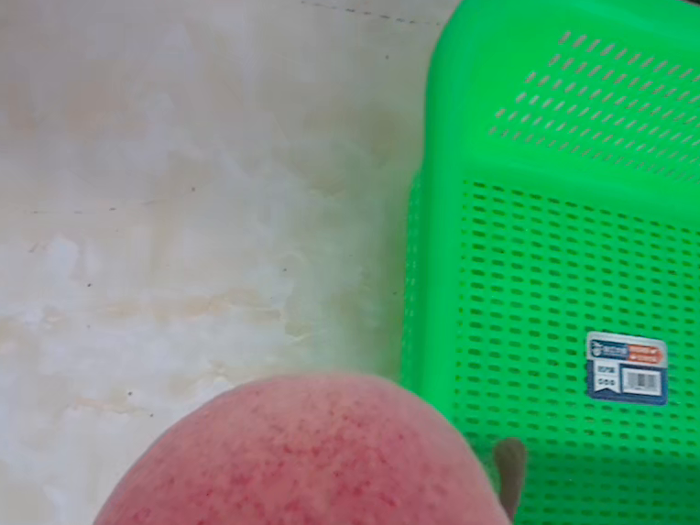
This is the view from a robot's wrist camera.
Seen from the camera, pixel column 160, row 245 lies at a depth of 27.8 cm.
Pixel column 64, row 123 and pixel column 160, row 245 sit about 6.6 cm from each other.
Of pixel column 346, row 60 and pixel column 91, row 384, the one sitting further away is pixel column 346, row 60.
Pixel column 657, row 427 has a depth from the camera of 34.4 cm.
In camera coordinates, pixel column 64, row 123 has a depth of 27.6 cm.
